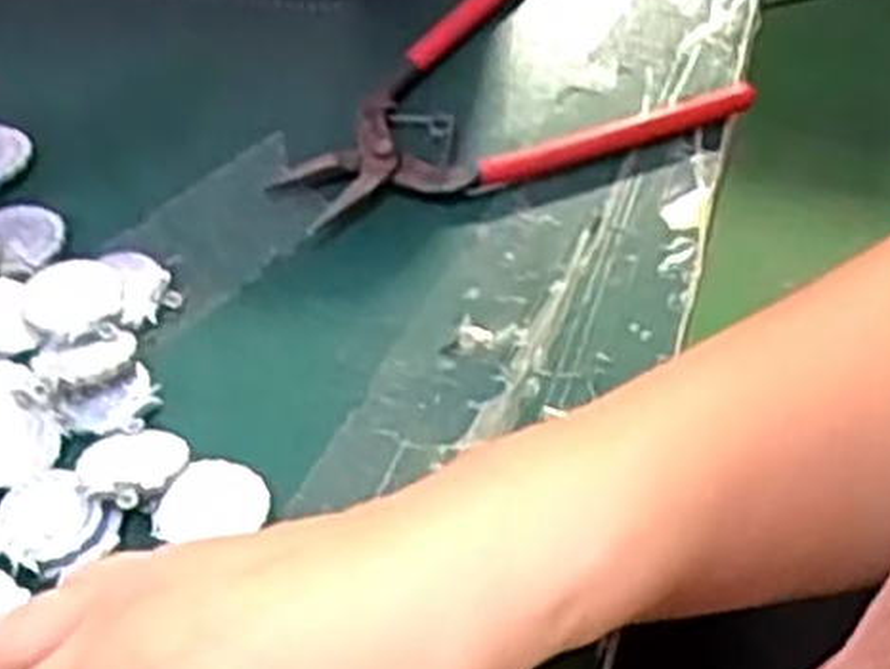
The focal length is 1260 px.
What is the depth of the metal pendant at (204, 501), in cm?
33.3
